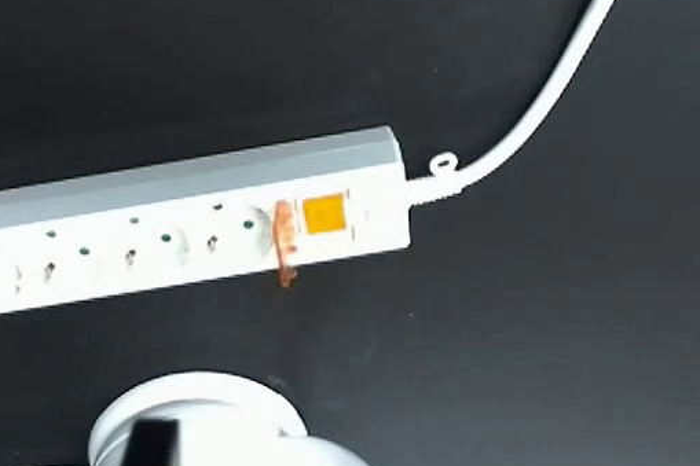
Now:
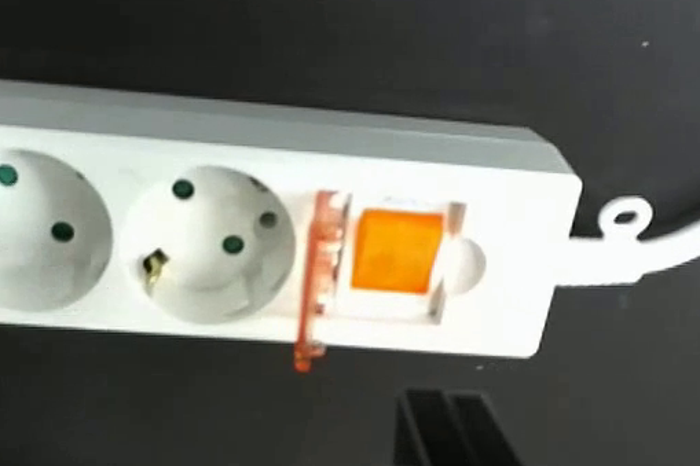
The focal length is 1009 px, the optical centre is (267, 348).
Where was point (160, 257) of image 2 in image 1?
[214, 239]
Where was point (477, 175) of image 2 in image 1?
[351, 174]
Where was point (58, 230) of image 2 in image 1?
[164, 238]
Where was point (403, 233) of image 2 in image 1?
[325, 205]
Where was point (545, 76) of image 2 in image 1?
[386, 98]
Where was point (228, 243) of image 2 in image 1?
[246, 224]
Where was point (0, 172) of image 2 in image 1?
[131, 220]
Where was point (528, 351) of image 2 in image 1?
[405, 243]
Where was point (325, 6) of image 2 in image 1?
[264, 97]
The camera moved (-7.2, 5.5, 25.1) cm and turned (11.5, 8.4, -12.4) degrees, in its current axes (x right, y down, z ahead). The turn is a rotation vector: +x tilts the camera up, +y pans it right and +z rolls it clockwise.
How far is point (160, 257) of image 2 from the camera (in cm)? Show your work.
Same point in image 1: (214, 239)
Lens distortion: small
Corrected for the turn = (214, 239) rotated by (-11.5, -8.4, 12.4) degrees = (68, 416)
Shift in y = 416 - 257 = 159 px
Pixels from centre = 416 - 348 = 68 px
Depth = (focal length * move down - pixels from centre * move ahead) / shift = (1009 * 5.5 - 68 * 25.1) / 159 = (5549.5 - 1706.8) / 159 = 3842.7 / 159 = 24.2 cm
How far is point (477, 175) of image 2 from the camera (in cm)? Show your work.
Same point in image 1: (351, 174)
Lens distortion: small
Corrected for the turn = (351, 174) rotated by (-11.5, -8.4, 12.4) degrees = (216, 383)
Shift in x = 216 - 477 = -261 px
Pixels from centre = 216 - 267 = -51 px
Depth = (focal length * move right - pixels from centre * move ahead) / shift = (1009 * (-7.2) - (-51) * 25.1) / (-261) = (-7264.8 - (-1280.1)) / (-261) = -5984.7 / (-261) = 22.9 cm
